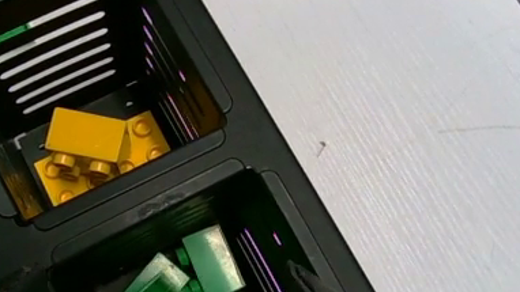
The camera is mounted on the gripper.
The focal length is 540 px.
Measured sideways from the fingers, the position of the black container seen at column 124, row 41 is 2.3 centimeters left.
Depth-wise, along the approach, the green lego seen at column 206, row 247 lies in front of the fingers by 6.1 centimeters.
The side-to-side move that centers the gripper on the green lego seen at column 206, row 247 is 1.5 centimeters right.
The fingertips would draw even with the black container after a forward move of 13.5 centimeters.
